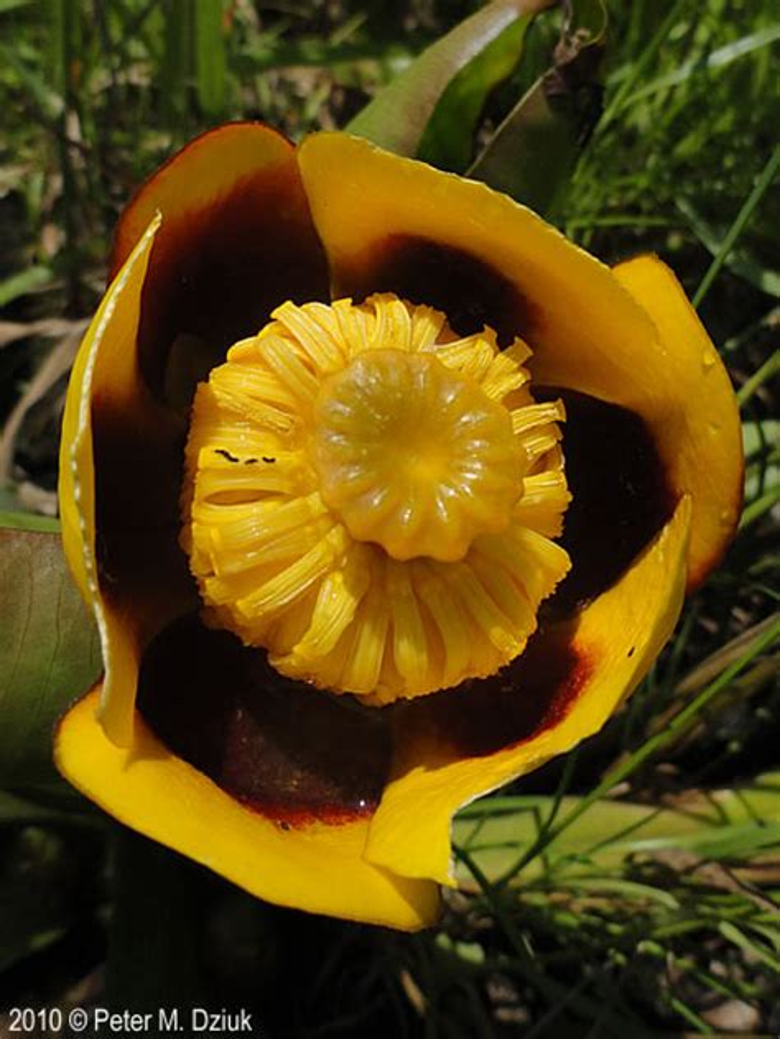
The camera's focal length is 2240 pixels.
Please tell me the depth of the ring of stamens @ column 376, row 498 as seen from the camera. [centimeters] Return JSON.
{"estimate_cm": 13.6}
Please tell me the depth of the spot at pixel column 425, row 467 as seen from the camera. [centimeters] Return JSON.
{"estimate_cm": 13.9}
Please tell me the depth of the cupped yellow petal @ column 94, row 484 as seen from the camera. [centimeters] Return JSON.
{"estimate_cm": 13.7}
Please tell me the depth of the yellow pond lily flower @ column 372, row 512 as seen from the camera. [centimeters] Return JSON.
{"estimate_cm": 13.6}
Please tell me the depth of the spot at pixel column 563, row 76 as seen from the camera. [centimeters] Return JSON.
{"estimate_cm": 15.8}
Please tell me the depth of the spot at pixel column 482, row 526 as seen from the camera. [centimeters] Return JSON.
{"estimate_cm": 13.8}
